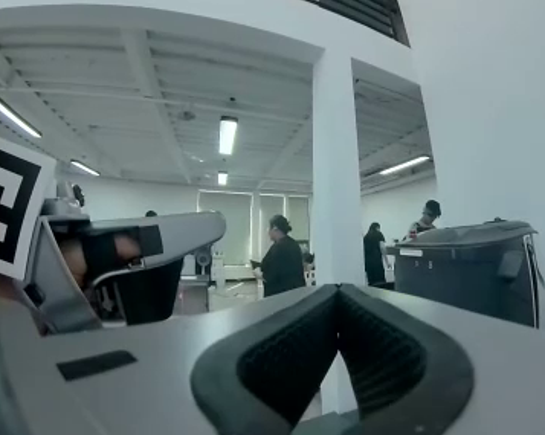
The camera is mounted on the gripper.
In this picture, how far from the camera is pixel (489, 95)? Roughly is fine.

I'd estimate 0.95 m.

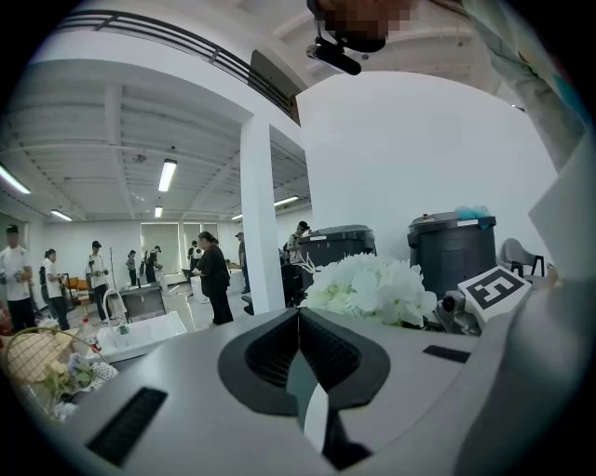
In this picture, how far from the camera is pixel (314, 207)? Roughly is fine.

I'd estimate 1.93 m.

